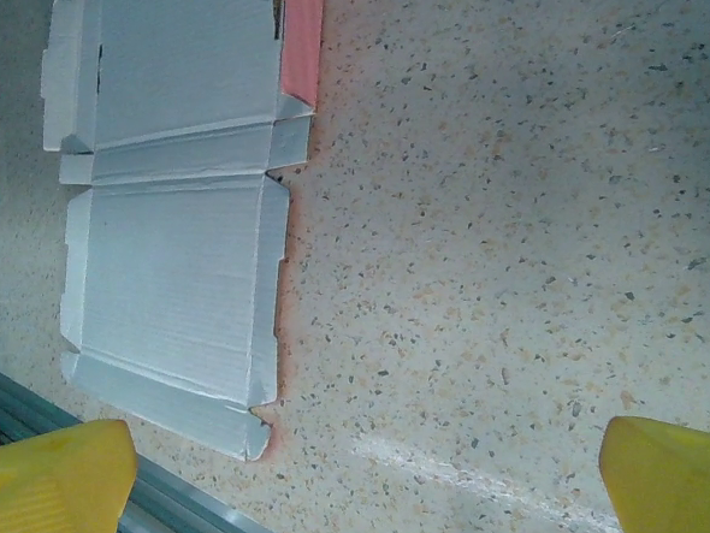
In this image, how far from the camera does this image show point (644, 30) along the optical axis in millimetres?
156

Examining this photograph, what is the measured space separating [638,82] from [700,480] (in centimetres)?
13.7

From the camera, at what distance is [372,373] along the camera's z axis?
213 mm

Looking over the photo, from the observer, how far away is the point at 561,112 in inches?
6.72

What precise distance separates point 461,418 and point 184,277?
19.1cm

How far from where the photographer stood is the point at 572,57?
0.169 metres

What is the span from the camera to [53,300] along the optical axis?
399mm

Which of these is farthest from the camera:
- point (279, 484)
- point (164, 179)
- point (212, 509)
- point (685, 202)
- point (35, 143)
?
point (35, 143)

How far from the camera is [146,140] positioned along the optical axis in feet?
1.070

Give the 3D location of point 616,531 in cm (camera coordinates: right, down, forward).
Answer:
(8.8, 8.9, 15.5)

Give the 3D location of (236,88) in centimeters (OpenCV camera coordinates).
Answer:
(-6.9, -10.4, 27.4)

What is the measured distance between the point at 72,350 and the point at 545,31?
15.40 inches

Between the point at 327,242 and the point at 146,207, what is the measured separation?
16.2 centimetres

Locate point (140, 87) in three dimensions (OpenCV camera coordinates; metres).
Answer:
(-0.153, -0.128, 0.334)

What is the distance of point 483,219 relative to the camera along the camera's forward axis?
18.6cm

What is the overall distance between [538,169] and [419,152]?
5.2cm

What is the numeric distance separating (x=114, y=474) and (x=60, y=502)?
1.5 centimetres

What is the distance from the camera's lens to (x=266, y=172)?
0.257 m

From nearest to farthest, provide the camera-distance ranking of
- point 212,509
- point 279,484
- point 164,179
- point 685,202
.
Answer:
point 685,202 < point 279,484 < point 212,509 < point 164,179

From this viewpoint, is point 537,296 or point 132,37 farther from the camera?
point 132,37

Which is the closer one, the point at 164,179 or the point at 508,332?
the point at 508,332

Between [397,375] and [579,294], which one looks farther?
[397,375]

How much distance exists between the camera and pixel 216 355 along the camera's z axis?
274mm
